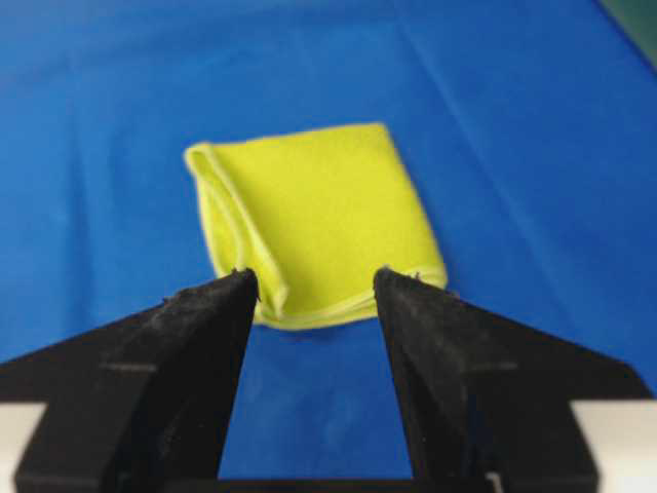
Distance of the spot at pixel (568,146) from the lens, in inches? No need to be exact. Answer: 19 inches
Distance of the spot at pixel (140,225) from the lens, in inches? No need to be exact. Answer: 18 inches
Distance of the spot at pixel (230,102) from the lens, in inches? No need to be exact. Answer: 21 inches
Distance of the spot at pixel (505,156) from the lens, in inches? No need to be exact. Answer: 19 inches
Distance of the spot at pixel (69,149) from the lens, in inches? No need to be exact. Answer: 20 inches
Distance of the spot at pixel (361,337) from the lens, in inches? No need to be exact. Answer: 15 inches
